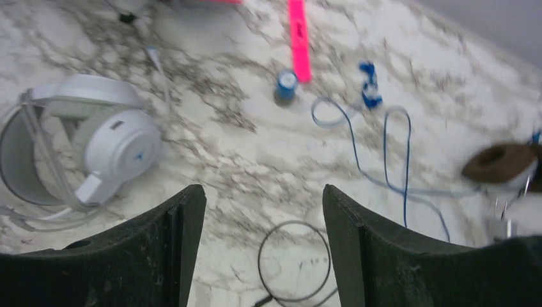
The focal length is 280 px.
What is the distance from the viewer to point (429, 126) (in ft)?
1.41

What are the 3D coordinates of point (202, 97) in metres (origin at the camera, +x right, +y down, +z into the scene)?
(-0.107, -0.088, 0.423)

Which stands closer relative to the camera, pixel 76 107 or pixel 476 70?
pixel 76 107

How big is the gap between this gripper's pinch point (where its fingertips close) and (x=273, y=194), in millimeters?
257

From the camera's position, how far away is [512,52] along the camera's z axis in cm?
45.6

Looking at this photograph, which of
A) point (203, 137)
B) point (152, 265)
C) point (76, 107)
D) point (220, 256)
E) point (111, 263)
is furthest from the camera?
point (203, 137)

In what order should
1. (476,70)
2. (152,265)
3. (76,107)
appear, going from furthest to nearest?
1. (476,70)
2. (76,107)
3. (152,265)

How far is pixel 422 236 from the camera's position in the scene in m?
0.08

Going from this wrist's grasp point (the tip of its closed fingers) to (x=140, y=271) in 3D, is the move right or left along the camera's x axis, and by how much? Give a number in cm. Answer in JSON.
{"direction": "left", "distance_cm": 3.2}

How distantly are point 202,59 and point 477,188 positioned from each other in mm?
467

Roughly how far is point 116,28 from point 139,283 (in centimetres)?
48.0

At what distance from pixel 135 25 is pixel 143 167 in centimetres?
23.8

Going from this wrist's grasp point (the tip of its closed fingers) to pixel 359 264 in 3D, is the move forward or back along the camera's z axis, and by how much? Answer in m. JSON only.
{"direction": "back", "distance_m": 0.064}

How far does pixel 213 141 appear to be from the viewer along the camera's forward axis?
1.353ft

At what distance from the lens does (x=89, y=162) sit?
0.31 metres

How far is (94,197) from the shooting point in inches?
13.31

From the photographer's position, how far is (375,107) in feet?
1.42

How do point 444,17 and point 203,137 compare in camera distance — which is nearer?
point 203,137

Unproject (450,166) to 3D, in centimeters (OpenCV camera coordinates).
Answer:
(27.3, 1.7, 42.1)

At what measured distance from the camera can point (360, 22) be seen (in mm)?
458

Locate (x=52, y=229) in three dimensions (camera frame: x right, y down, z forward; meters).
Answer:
(-0.305, 0.104, 0.380)

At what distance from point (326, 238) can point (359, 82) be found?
24.7 cm

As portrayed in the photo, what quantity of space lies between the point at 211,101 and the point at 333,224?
343 mm

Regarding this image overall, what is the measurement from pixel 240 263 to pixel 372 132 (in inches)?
10.84

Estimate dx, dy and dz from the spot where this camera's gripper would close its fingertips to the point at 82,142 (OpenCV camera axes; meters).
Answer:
(-0.207, -0.033, 0.157)

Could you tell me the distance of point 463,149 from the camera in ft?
1.40
